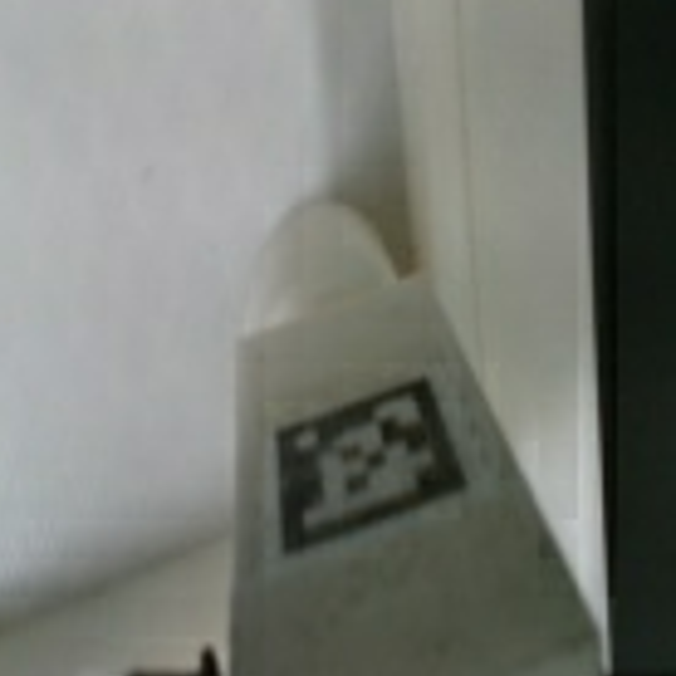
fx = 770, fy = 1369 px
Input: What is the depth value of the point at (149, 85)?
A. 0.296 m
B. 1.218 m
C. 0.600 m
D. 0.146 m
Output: D
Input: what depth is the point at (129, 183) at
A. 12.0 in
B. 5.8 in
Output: B
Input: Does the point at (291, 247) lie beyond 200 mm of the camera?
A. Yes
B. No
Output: B
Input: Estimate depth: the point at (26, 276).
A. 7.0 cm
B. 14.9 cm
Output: B
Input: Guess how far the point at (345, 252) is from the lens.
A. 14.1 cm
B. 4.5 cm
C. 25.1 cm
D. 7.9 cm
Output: A
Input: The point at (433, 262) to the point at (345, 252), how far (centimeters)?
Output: 1.7 cm
